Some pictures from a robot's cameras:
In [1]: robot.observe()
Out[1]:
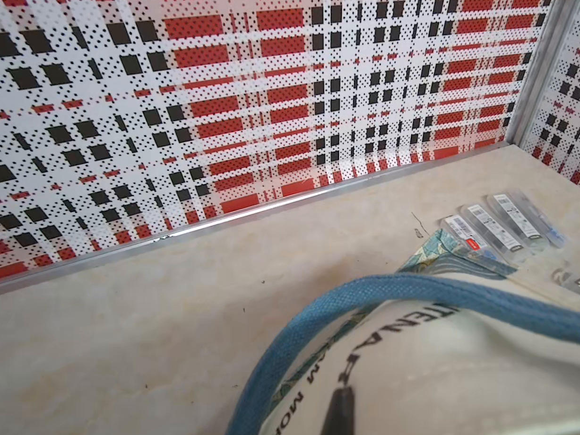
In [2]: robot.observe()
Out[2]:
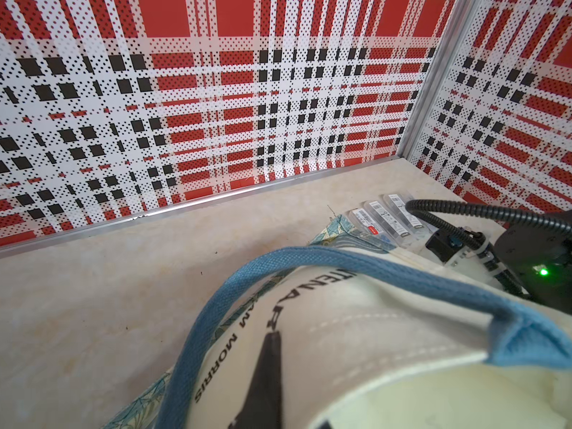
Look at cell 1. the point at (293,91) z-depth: 21.7 inches
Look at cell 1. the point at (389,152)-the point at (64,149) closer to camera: The point at (64,149)
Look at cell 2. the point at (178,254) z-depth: 18.4 inches
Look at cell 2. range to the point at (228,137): 22.1 inches
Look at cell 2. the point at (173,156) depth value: 20.9 inches
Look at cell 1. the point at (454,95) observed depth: 25.2 inches
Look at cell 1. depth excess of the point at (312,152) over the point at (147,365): 8.2 inches
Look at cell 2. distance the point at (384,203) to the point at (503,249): 15.6 inches
